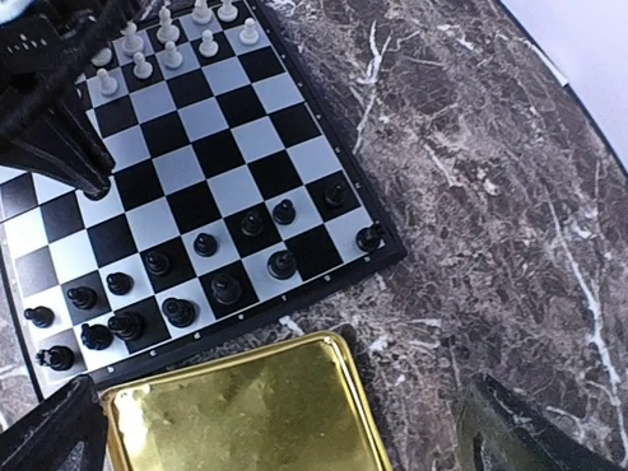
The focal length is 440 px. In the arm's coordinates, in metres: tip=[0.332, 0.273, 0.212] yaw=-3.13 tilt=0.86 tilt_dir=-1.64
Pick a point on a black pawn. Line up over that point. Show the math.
Black pawn: pixel (180, 311)
Where the gripper would land: (255, 379)
Offset right in the picture ≈ -0.049 m
Offset up in the picture ≈ 0.043 m
Picture right, in the arm's axes = (cos(yaw), sin(yaw)) = (cos(-3.13), sin(-3.13)) = (-1.000, -0.012)
Picture up, in the arm's axes = (-sin(yaw), cos(yaw)) = (0.012, -1.000)
Move = offset right × picture right + offset up × picture up = -0.049 × (-1.000, -0.012) + 0.043 × (0.012, -1.000) = (0.050, -0.042) m
Target = tip + move = (0.332, 0.273) + (0.050, -0.042) = (0.382, 0.231) m
Distance to move = √(0.050² + (-0.042)²) = 0.065 m
Lined up already (within 0.02 m)? 0.065 ≥ 0.02, so no
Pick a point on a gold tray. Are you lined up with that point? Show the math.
Gold tray: pixel (275, 415)
Where the gripper would land: (255, 379)
Offset right in the picture ≈ 0.014 m
Offset up in the picture ≈ -0.025 m
Picture right, in the arm's axes = (cos(yaw), sin(yaw)) = (cos(-3.13), sin(-3.13)) = (-1.000, -0.012)
Picture up, in the arm's axes = (-sin(yaw), cos(yaw)) = (0.012, -1.000)
Move = offset right × picture right + offset up × picture up = 0.014 × (-1.000, -0.012) + (-0.025) × (0.012, -1.000) = (-0.014, 0.025) m
Target = tip + move = (0.332, 0.273) + (-0.014, 0.025) = (0.318, 0.298) m
Distance to move = √((-0.014)² + 0.025²) = 0.029 m
Lined up (within 0.02 m)? 0.029 ≥ 0.02, so no
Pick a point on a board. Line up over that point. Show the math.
Board: pixel (213, 139)
Where the gripper would land: (255, 379)
Offset right in the picture ≈ -0.034 m
Offset up in the picture ≈ 0.171 m
Picture right, in the arm's axes = (cos(yaw), sin(yaw)) = (cos(-3.13), sin(-3.13)) = (-1.000, -0.012)
Picture up, in the arm's axes = (-sin(yaw), cos(yaw)) = (0.012, -1.000)
Move = offset right × picture right + offset up × picture up = -0.034 × (-1.000, -0.012) + 0.171 × (0.012, -1.000) = (0.036, -0.171) m
Target = tip + move = (0.332, 0.273) + (0.036, -0.171) = (0.368, 0.102) m
Distance to move = √(0.036² + (-0.171)²) = 0.175 m
Lined up already (within 0.02 m)? 0.175 ≥ 0.02, so no
